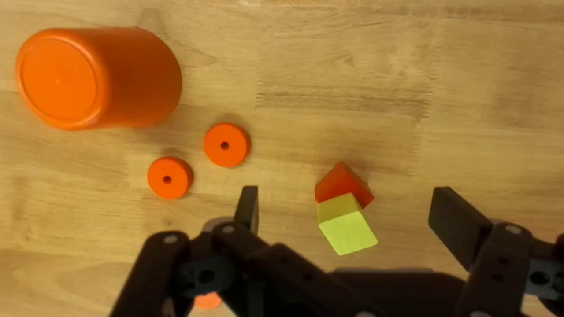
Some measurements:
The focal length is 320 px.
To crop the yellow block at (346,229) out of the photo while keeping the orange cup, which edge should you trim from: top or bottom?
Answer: bottom
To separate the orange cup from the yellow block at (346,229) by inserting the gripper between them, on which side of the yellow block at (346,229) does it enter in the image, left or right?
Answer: left
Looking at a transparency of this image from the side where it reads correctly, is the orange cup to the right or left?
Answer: left
